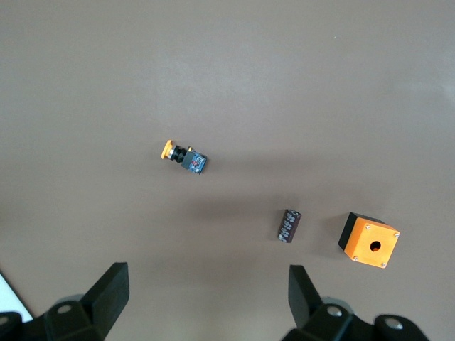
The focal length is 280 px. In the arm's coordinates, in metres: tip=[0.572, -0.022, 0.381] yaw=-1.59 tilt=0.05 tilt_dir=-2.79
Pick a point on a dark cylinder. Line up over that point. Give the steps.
Dark cylinder: at (291, 218)
Spot straight below the gripper: (218, 170)
Error right in the picture: about 0.142 m
Error up in the picture: about -0.094 m
Picture right, in the arm's axes = (cos(yaw), sin(yaw)) = (cos(-1.59), sin(-1.59)) = (-0.019, -1.000)
Picture up, in the arm's axes = (-sin(yaw), cos(yaw)) = (1.000, -0.019)
Move = error right * picture right + error up * picture up = 0.142 * (-0.019, -1.000) + (-0.094) * (1.000, -0.019) = (-0.097, -0.140) m
Goal = tip + move = (0.572, -0.022) + (-0.097, -0.140) = (0.475, -0.162) m
Distance to move = sqrt((-0.097)^2 + (-0.140)^2) = 0.170 m
Lined up already (within 0.02 m)? 0.170 >= 0.02, so no
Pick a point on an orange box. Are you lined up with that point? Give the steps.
Orange box: at (368, 239)
Spot straight below the gripper: (218, 170)
Error right in the picture: about 0.279 m
Error up in the picture: about -0.128 m
Picture right, in the arm's axes = (cos(yaw), sin(yaw)) = (cos(-1.59), sin(-1.59)) = (-0.019, -1.000)
Picture up, in the arm's axes = (-sin(yaw), cos(yaw)) = (1.000, -0.019)
Move = error right * picture right + error up * picture up = 0.279 * (-0.019, -1.000) + (-0.128) * (1.000, -0.019) = (-0.133, -0.277) m
Goal = tip + move = (0.572, -0.022) + (-0.133, -0.277) = (0.439, -0.299) m
Distance to move = sqrt((-0.133)^2 + (-0.277)^2) = 0.307 m
Lined up (within 0.02 m)? 0.307 >= 0.02, so no
